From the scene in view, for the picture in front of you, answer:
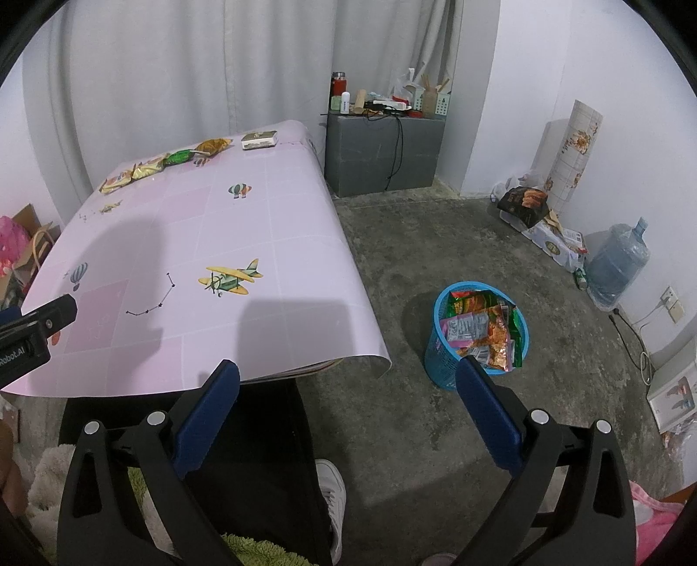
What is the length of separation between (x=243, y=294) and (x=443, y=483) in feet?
2.033

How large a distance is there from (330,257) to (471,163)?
1268mm

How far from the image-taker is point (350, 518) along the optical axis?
436 mm

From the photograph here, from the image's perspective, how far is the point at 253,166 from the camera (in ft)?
1.441

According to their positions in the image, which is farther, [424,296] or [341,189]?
[341,189]

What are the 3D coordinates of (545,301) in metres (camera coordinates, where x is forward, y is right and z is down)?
(0.871, 0.795, 0.056)

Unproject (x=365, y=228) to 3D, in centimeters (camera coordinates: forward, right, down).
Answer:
(107.8, 7.3, -24.1)

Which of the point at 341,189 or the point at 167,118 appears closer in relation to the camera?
the point at 167,118

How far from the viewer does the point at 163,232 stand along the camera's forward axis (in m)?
0.307

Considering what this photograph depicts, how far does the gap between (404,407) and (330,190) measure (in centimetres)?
102.2

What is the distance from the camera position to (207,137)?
2.938ft

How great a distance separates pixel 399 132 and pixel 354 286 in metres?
1.058

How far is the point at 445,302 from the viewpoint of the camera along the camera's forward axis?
61.2 centimetres

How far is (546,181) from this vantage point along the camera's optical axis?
1.070 m

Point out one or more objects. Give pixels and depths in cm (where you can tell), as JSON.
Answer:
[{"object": "blue basket", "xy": [475, 335], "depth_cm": 53.7}, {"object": "grey cabinet", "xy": [384, 148], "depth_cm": 108.1}, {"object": "water jug", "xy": [619, 266]}]

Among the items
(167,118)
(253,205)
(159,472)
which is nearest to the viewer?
(159,472)

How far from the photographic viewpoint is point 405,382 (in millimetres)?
669

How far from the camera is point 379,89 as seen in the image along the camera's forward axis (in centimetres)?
109.1
